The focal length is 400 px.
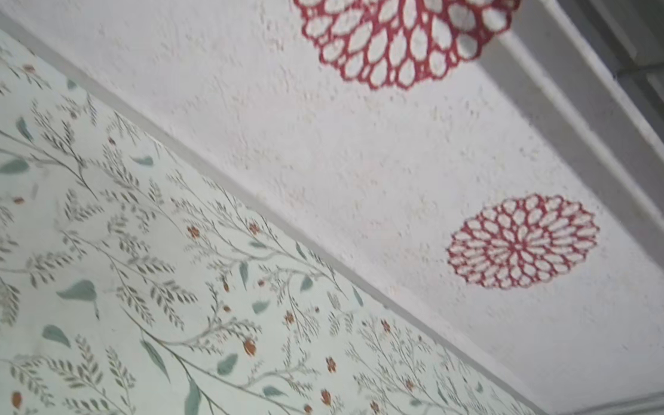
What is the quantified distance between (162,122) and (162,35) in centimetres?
9.3

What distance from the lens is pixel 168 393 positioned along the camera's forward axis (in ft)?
0.978

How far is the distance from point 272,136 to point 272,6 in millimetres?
138

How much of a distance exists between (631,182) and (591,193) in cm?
3.5

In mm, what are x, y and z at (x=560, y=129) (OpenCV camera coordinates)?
(232, -75, 509)

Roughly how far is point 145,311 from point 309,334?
0.203m

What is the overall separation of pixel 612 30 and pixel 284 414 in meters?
0.375

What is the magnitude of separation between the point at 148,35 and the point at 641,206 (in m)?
0.598

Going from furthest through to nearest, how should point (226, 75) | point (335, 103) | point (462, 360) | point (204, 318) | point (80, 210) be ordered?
point (462, 360) > point (335, 103) > point (226, 75) > point (204, 318) > point (80, 210)

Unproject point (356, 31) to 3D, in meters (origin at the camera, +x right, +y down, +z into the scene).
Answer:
(0.018, -0.163, 0.432)

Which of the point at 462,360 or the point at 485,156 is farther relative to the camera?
the point at 462,360

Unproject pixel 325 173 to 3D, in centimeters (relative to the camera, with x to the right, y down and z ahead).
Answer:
(-1.5, -4.0, 53.7)

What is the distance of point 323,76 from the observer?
1.498ft

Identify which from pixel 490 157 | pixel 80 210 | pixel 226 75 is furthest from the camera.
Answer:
pixel 490 157

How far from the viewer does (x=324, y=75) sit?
0.457 m

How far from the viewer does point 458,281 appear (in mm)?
663

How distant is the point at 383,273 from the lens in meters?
0.648

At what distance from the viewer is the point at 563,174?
0.546 m

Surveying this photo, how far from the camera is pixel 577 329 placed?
2.392 feet

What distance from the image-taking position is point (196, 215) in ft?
1.390

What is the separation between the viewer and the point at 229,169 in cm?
51.3

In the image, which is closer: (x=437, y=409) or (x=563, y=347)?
(x=437, y=409)

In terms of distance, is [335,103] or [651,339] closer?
[335,103]
